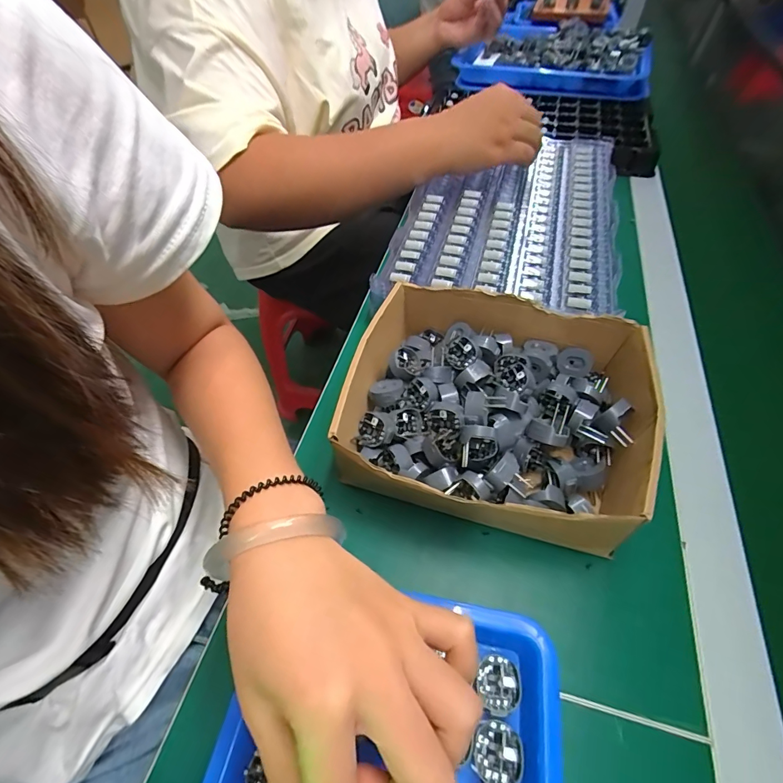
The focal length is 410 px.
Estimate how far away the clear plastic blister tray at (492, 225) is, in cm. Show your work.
Edge pixels: (369, 280), (619, 280)
True span ≈ 29.8 cm
Span in pixels = 619 − 369 = 250 px
Distance from the camera = focal length × true span / span in pixels = 410 × 29.8 / 250 = 48.9 cm
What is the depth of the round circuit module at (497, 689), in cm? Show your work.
Edge pixels: (497, 653), (497, 717)
True span ≈ 3.7 cm
Span in pixels = 717 − 653 = 64 px
Distance from the camera = focal length × true span / span in pixels = 410 × 3.7 / 64 = 23.7 cm
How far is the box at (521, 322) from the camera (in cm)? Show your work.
Edge pixels: (348, 367), (662, 454)
True span ≈ 25.2 cm
Span in pixels = √((662 − 348)² + (454 − 367)²) = 326 px
Distance from the camera = focal length × true span / span in pixels = 410 × 25.2 / 326 = 31.7 cm
